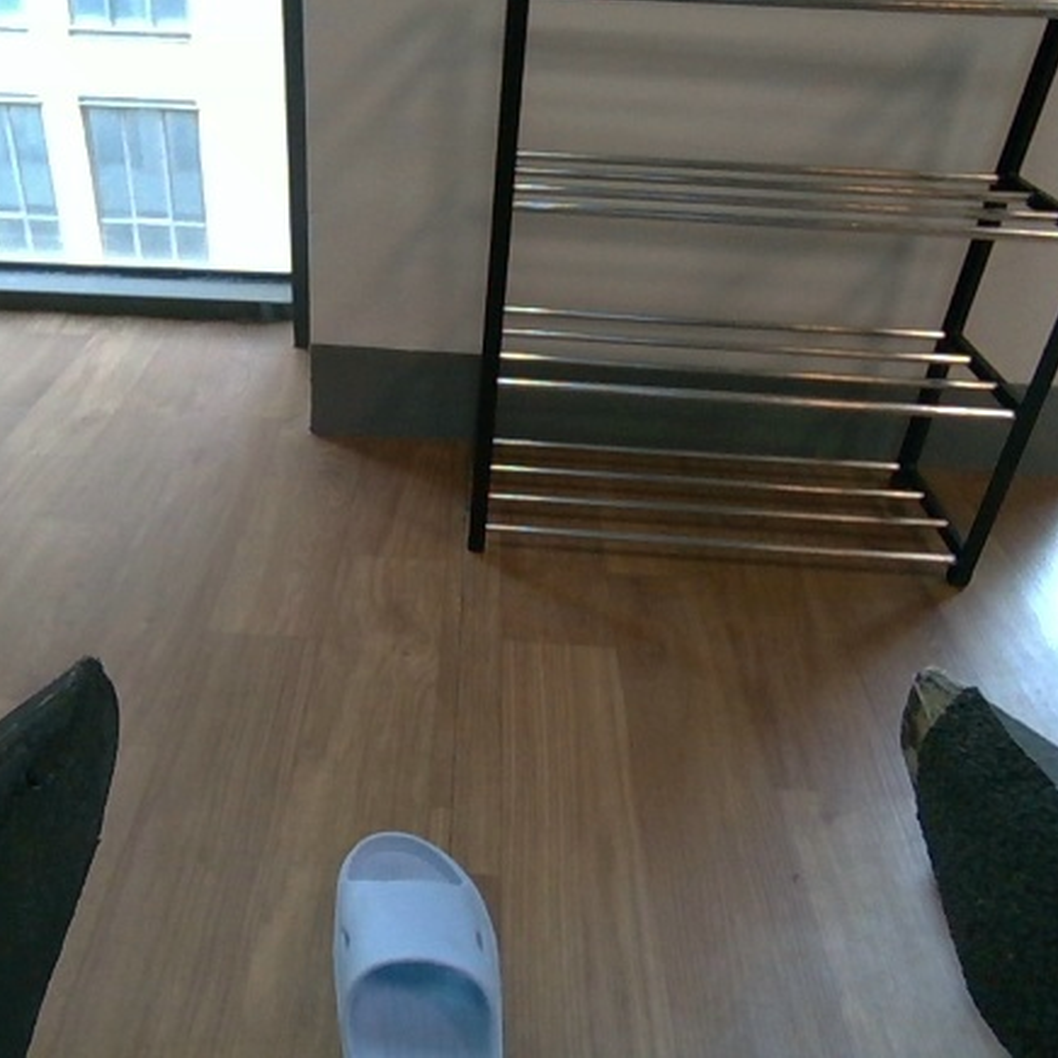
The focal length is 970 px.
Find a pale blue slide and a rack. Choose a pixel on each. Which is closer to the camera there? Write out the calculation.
Pale blue slide: at (418, 962), depth ≈ 60.2 cm
Rack: at (552, 486), depth ≈ 109.8 cm
Comparison: 60.2 < 109.8
Closer: pale blue slide
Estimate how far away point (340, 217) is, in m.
1.020
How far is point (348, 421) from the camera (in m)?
1.176
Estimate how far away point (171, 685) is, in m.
0.823
